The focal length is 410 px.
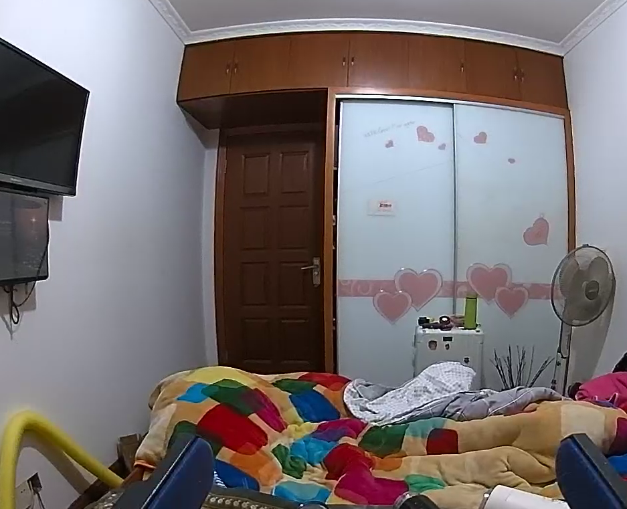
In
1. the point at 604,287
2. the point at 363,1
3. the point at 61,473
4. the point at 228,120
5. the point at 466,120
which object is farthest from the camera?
the point at 228,120

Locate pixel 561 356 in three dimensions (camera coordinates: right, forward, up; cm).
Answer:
(133.9, 189.6, -52.9)

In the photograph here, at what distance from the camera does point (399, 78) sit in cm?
234.7

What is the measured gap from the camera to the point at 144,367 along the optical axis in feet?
6.793

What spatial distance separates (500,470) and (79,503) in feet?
5.172

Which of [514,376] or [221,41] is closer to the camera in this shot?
[514,376]

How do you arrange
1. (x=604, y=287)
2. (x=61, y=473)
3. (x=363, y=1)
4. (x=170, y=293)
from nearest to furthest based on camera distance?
(x=61, y=473) → (x=604, y=287) → (x=363, y=1) → (x=170, y=293)

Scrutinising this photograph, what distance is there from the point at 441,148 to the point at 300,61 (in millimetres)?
1038

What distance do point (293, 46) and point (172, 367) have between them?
2153mm

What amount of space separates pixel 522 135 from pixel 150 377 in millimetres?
2642

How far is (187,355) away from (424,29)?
8.718 ft

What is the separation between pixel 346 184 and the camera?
94.88 inches

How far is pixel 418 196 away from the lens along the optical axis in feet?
7.724

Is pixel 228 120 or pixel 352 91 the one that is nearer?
pixel 352 91

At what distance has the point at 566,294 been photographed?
1.722 m

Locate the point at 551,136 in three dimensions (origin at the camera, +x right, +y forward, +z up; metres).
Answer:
(1.471, 2.252, 0.818)

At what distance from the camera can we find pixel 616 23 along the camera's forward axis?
59.92 inches

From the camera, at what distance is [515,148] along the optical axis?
227.9 cm

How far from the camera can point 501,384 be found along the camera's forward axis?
7.197 feet

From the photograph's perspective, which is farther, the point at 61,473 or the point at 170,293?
the point at 170,293

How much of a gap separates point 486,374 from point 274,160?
83.76 inches

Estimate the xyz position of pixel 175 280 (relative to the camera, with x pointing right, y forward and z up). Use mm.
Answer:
(-910, 2603, -145)

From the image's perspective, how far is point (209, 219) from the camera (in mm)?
3111
